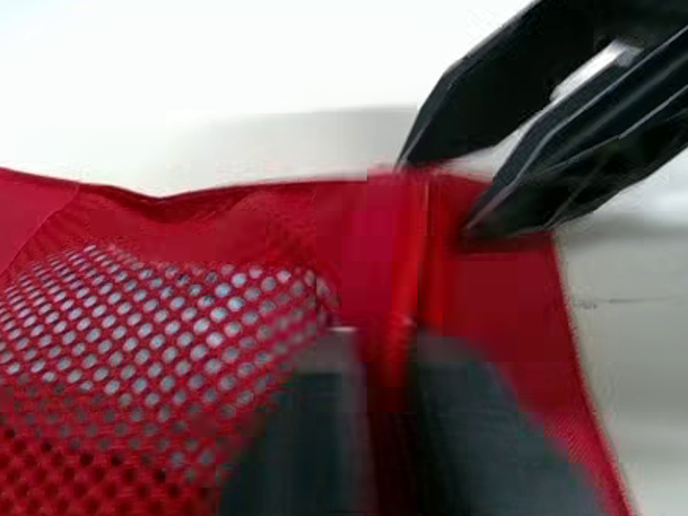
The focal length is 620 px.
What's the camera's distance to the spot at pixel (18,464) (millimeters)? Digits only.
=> 116
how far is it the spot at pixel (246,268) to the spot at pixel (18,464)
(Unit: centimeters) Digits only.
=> 6.2
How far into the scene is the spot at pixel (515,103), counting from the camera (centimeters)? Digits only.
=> 18.9
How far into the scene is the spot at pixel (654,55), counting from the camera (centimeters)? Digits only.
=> 13.8
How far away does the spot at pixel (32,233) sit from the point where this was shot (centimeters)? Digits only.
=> 17.9
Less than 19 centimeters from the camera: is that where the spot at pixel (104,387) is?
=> yes
